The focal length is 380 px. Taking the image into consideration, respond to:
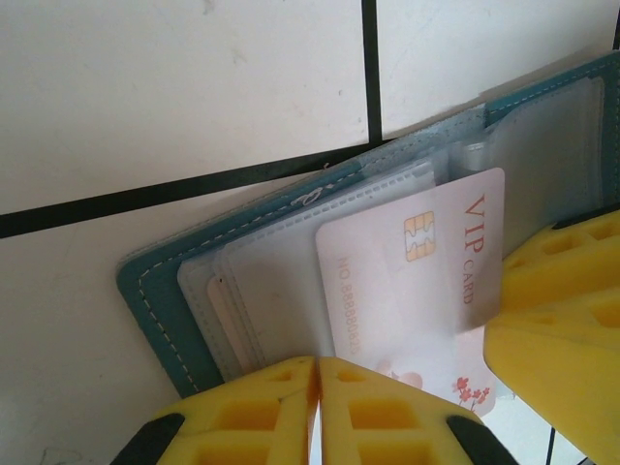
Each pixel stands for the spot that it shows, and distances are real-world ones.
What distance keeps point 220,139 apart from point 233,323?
39 mm

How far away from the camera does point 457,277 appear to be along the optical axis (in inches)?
4.07

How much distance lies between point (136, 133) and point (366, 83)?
51 millimetres

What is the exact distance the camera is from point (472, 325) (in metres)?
0.111

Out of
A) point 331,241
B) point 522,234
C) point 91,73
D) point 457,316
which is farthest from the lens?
point 522,234

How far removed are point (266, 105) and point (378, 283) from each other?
4.9cm

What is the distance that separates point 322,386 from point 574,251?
3.39 inches

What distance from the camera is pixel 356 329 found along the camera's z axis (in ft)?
0.311

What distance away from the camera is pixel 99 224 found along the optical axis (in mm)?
71

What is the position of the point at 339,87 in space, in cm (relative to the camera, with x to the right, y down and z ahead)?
(0.7, -3.3, 8.5)

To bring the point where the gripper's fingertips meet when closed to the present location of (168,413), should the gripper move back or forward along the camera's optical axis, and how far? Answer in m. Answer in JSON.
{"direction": "back", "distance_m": 0.029}

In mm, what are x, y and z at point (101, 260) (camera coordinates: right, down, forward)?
(-40, 5, 73)

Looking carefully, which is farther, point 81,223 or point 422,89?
point 422,89

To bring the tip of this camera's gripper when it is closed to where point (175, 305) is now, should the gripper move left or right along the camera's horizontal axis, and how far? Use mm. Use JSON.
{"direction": "left", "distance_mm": 29}

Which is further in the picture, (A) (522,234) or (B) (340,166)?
(A) (522,234)

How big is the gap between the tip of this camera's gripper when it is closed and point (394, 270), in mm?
32

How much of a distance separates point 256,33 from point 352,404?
0.072 m

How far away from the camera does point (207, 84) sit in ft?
0.239

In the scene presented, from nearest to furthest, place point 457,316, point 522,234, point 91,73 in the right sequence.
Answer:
point 91,73 < point 457,316 < point 522,234

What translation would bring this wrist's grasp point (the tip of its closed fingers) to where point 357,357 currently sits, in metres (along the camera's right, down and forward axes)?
(0.011, -0.003, 0.005)

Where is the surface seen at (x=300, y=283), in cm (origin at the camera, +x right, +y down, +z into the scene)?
(-0.2, 1.1, 8.7)

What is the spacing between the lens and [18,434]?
0.245 ft

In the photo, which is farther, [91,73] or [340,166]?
[340,166]

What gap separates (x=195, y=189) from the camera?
7.7cm

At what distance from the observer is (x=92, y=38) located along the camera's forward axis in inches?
2.47

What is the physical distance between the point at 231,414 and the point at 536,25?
12.7 cm

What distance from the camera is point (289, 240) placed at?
8.4 centimetres
